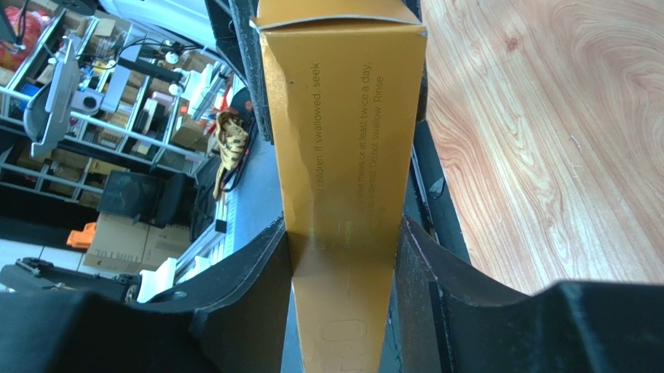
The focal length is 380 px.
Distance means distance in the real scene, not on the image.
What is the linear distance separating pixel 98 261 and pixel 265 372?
403.9cm

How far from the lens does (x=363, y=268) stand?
0.132 meters

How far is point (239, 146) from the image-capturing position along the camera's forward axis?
85.7 cm

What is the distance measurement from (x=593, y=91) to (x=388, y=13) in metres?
0.276

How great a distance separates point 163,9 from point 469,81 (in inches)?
13.21

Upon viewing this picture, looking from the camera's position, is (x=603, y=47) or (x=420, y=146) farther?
(x=420, y=146)

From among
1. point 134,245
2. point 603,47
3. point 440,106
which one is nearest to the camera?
point 603,47

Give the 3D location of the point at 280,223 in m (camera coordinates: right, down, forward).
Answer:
(-0.017, 0.012, 0.128)

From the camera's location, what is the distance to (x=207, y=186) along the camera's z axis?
3.902 m

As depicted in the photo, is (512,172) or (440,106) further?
(440,106)

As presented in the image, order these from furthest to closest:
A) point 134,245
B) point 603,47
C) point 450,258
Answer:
point 134,245
point 603,47
point 450,258

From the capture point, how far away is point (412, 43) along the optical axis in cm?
8.5

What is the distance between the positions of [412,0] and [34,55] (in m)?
4.907

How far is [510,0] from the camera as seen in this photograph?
37.8 centimetres

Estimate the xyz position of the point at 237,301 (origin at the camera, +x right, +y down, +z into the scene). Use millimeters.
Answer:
(-17, 21, 69)

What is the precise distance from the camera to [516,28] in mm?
360

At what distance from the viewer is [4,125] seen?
12.453ft

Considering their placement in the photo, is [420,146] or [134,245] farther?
[134,245]

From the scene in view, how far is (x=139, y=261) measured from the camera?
3.583 m

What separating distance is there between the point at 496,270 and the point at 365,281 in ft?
0.695

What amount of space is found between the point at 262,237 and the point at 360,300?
5.0 cm

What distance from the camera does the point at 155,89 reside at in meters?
4.150

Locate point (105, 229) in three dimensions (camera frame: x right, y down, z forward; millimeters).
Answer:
(-2143, 409, 3592)
